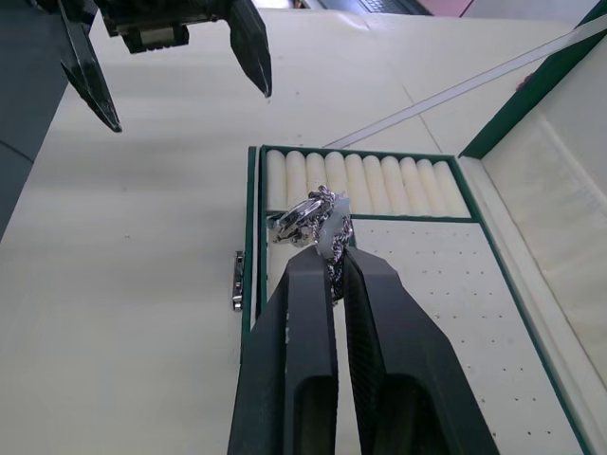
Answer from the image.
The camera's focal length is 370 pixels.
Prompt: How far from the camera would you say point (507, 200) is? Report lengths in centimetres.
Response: About 27.2 centimetres.

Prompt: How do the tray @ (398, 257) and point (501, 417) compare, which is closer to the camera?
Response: Point (501, 417) sits closer.

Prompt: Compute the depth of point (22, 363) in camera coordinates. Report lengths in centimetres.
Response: Point (22, 363) sits about 22.3 centimetres away.

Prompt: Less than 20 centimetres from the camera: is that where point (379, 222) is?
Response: No.

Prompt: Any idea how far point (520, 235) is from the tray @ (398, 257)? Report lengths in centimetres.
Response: Straight line: 9.7 centimetres.

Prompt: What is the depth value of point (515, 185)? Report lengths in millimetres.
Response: Maybe 269 millimetres.

